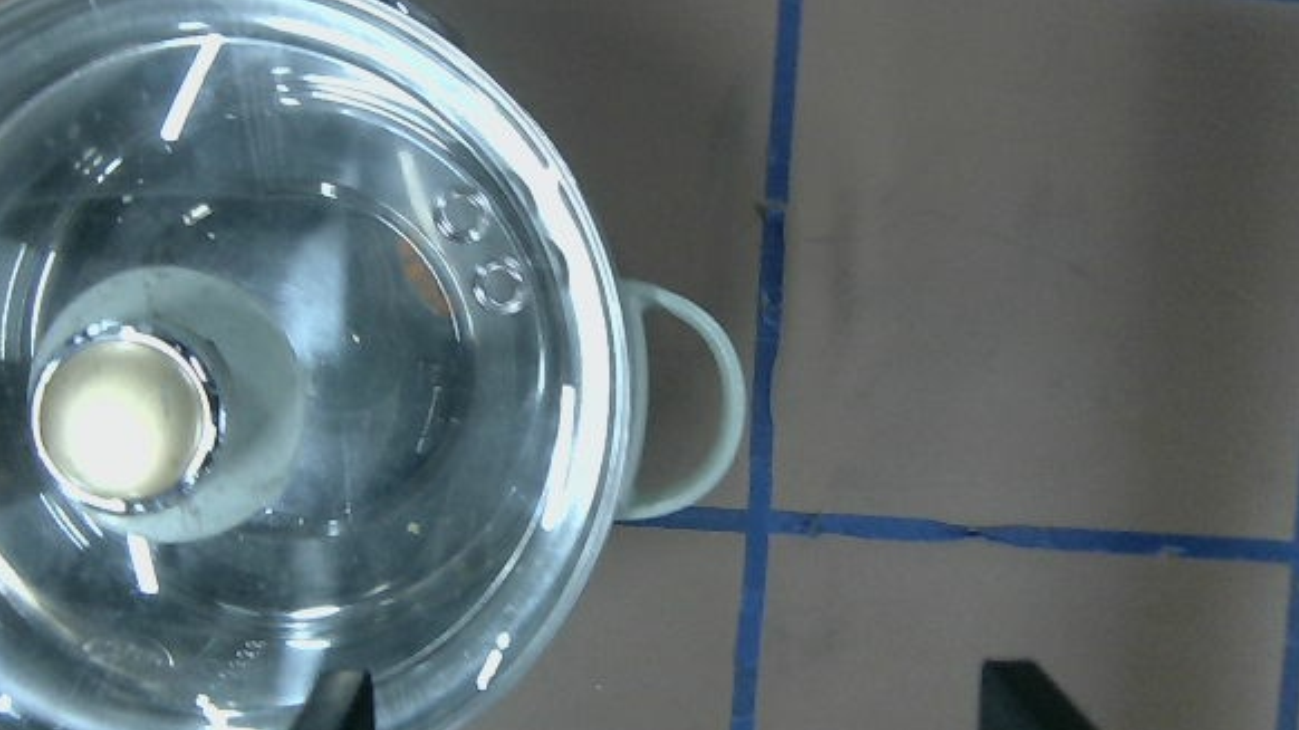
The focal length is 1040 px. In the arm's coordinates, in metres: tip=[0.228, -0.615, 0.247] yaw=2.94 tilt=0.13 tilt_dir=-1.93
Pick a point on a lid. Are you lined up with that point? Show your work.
Lid: pixel (224, 300)
Where the gripper would land: (614, 475)
Offset right in the picture ≈ -0.107 m
Offset up in the picture ≈ 0.067 m
Picture right, in the arm's axes = (cos(yaw), sin(yaw)) = (cos(2.94), sin(2.94)) = (-0.980, 0.200)
Picture up, in the arm's axes = (-sin(yaw), cos(yaw)) = (-0.200, -0.980)
Move = offset right × picture right + offset up × picture up = -0.107 × (-0.980, 0.200) + 0.067 × (-0.200, -0.980) = (0.091, -0.087) m
Goal = tip + move = (0.228, -0.615) + (0.091, -0.087) = (0.319, -0.702) m
Distance to move = √(0.091² + (-0.087)²) = 0.126 m
Lined up (within 0.02 m)? 0.126 ≥ 0.02, so no
